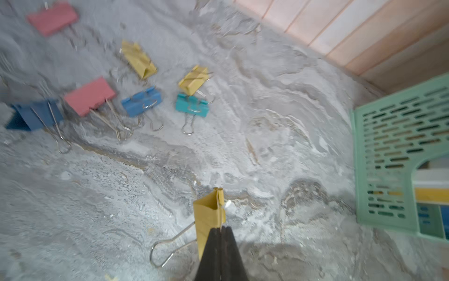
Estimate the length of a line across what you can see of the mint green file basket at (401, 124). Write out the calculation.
True span ≈ 25.3 cm
Edge pixels: (400, 91), (400, 231)
Span in pixels = 231 − 91 = 140 px
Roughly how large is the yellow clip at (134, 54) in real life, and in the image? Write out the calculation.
True span ≈ 6.5 cm
Edge pixels: (123, 40), (151, 75)
Span in pixels = √((151 − 123)² + (75 − 40)²) = 45 px
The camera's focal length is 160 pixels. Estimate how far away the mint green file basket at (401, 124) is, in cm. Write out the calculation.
Depth = focal length × true span / span in pixels = 160 × 25.3 / 140 = 28.9 cm
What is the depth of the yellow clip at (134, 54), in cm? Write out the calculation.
Depth = focal length × true span / span in pixels = 160 × 6.5 / 45 = 23.1 cm
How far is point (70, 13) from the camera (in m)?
0.216
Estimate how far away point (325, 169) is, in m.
0.331
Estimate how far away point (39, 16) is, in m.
0.203
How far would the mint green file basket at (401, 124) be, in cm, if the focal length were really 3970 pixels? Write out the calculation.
Depth = focal length × true span / span in pixels = 3970 × 25.3 / 140 = 717.4 cm
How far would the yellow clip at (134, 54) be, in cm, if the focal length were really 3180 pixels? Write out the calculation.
Depth = focal length × true span / span in pixels = 3180 × 6.5 / 45 = 459.3 cm
